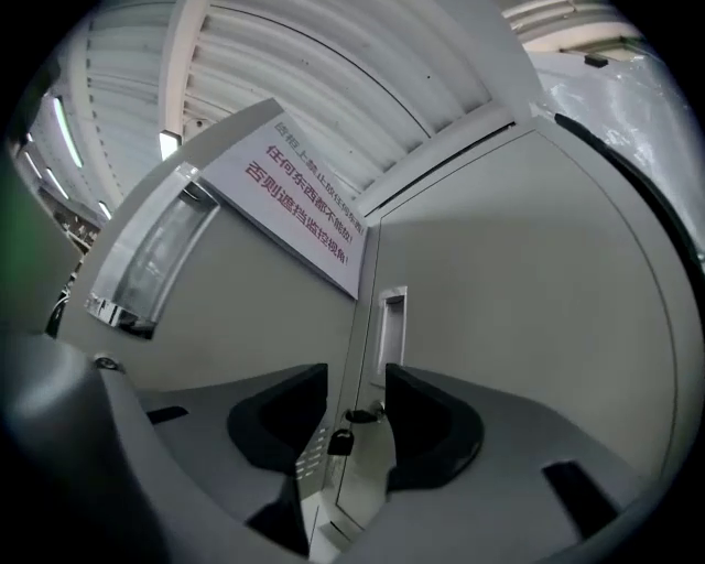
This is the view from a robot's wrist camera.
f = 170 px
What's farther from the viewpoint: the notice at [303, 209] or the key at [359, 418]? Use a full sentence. Of the notice at [303, 209] and the key at [359, 418], the one with the larger depth is the notice.
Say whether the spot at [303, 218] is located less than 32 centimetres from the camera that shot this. Yes
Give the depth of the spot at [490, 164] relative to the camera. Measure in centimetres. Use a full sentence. From where the picture was taken, the spot at [490, 164] is about 12.8 centimetres away.
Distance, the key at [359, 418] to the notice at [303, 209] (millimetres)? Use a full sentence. A string stretched from the key at [359, 418] to the notice at [303, 209] would measure 201 millimetres.
